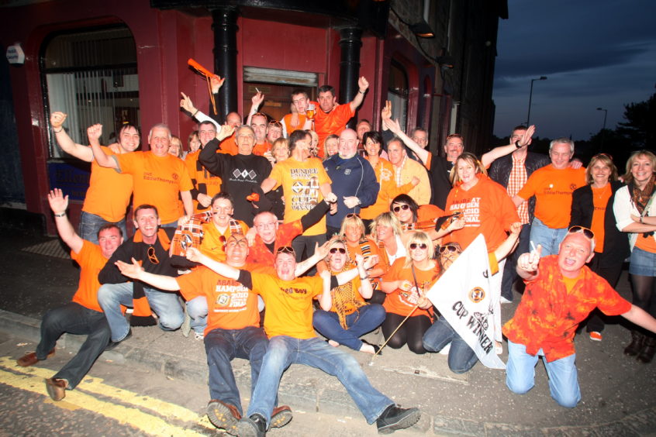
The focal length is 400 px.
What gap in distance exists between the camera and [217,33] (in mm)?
6801

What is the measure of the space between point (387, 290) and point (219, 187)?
8.86 ft

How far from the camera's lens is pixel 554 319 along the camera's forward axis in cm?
352

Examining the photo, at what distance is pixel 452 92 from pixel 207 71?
12.0 metres

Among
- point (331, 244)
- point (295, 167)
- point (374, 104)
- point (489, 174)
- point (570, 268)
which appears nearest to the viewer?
point (570, 268)

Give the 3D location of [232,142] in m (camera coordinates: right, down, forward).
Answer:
(-1.44, -1.14, 5.98)

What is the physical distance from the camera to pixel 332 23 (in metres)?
7.56

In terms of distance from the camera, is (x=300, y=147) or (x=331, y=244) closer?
(x=331, y=244)

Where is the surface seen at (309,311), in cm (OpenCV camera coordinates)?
(-18, 91, 390)

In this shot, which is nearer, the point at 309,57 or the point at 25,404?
the point at 25,404

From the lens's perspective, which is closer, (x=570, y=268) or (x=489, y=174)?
(x=570, y=268)

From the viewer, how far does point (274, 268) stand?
4188mm

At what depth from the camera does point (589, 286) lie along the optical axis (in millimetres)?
3436

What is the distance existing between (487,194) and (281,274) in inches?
95.6

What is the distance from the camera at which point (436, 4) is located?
13.1 m

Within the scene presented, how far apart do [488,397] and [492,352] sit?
48 cm

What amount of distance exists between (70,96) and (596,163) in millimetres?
9810

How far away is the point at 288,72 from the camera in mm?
7906

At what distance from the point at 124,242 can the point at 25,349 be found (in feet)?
5.37

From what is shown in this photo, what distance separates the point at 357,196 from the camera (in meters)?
5.17

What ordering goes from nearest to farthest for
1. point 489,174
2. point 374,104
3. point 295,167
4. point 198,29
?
point 295,167 < point 489,174 < point 198,29 < point 374,104

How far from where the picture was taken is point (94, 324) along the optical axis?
13.4ft

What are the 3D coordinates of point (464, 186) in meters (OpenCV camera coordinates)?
(1.57, -0.37, 4.60)
